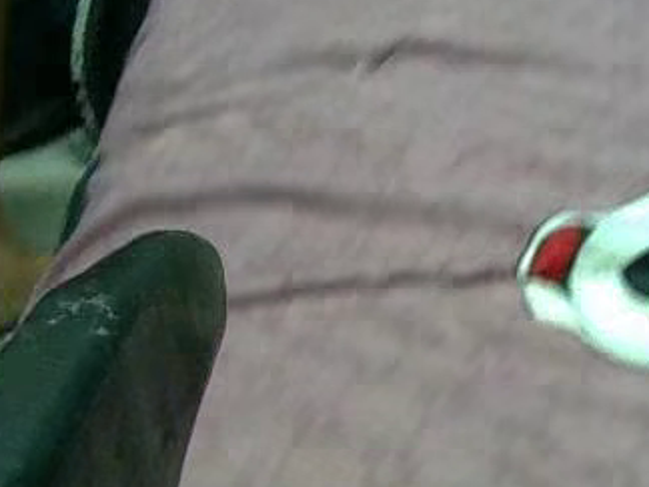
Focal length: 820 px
**am i right that pixel <111, 245> is further from camera than pixel <351, 481>
Yes or no?**
Yes

**Looking at this photo, would you say pixel <345, 477> is nearer to the camera than pixel <527, 159>? Yes or no?**
Yes

**Which is farther from the spot the photo was taken from, pixel <305, 467> or pixel <293, 77>?**
Pixel <293, 77>

**I'm wondering how far pixel <351, 481> is from pixel <293, 77>. [cm] No need to be exact. Don't use digits.**
Twenty-two centimetres

**What's the range from the camera to pixel <379, 385>, in cm? No need to be exact. Don't use digits.**
Twenty-three centimetres

**How far apart, point to point, are pixel <111, 245> and pixel <345, 477>, in cm? No need to be exact. Don't use digits.**
Sixteen centimetres

